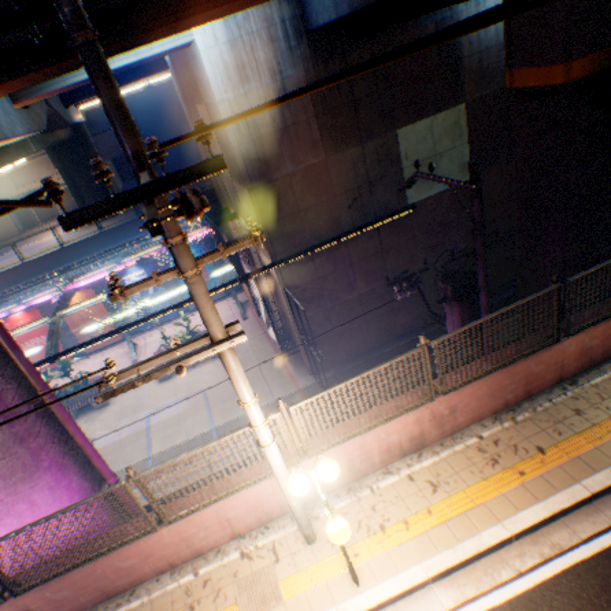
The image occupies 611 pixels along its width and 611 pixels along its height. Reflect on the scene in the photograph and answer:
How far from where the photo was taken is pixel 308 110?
52.6 feet

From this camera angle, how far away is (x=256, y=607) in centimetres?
634

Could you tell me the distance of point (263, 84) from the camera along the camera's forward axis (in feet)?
49.8

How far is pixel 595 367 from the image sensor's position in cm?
872

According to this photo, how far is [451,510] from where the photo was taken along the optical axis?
6958 mm

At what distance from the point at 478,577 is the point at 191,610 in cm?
436

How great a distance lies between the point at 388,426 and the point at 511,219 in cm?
1674

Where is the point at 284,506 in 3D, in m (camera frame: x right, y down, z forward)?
(-0.39, 3.52, 7.47)

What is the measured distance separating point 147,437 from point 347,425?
1559 cm

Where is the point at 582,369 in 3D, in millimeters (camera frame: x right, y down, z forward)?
(5226, 1239, 8680)

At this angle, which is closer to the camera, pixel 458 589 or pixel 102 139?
pixel 458 589

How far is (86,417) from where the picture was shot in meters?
22.5

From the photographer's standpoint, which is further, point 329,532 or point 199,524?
point 199,524

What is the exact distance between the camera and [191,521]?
6.89 m

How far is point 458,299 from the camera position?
34.3 ft

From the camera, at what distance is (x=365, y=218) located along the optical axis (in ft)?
60.5

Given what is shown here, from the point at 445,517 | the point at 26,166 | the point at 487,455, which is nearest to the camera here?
the point at 445,517

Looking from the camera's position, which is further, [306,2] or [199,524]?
[306,2]

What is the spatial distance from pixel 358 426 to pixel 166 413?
625 inches

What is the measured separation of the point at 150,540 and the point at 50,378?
756 inches

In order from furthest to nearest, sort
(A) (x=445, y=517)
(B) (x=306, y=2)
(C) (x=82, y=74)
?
(B) (x=306, y=2), (C) (x=82, y=74), (A) (x=445, y=517)

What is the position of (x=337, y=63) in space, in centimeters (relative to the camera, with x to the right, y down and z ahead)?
(105, -832, 1580)

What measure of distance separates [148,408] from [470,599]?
1885cm
